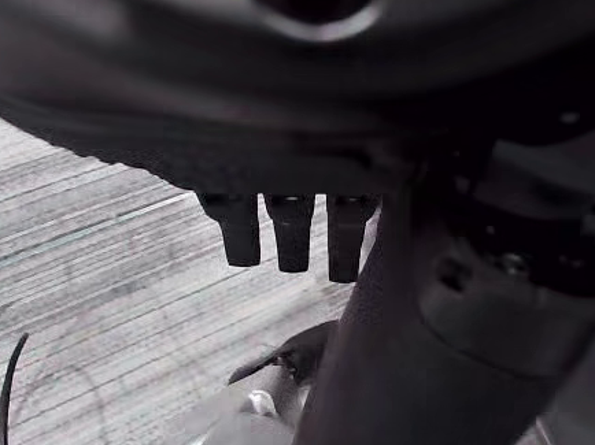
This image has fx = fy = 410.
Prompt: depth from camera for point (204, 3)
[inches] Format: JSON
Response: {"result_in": 2.0}

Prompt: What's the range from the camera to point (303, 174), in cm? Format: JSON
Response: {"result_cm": 7.0}

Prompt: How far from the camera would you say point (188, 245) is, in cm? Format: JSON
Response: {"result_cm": 62.6}

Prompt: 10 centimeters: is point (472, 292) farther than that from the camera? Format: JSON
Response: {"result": false}

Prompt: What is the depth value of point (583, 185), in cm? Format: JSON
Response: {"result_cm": 5.9}

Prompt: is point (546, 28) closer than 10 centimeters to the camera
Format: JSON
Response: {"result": true}

